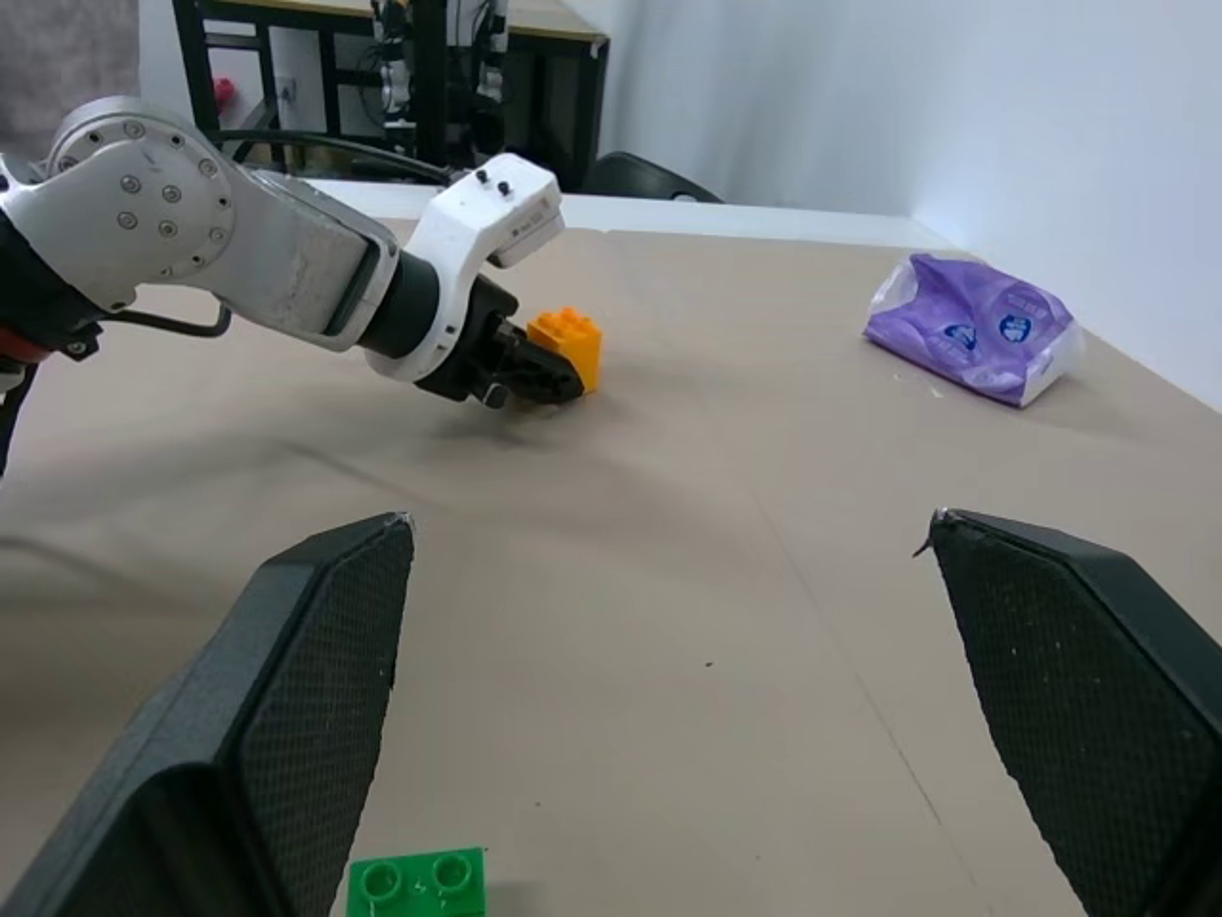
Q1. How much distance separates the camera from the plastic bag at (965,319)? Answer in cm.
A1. around 51.3 centimeters

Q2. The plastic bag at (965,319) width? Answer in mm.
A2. around 77 millimeters

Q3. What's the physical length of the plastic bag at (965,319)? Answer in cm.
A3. around 13.3 centimeters

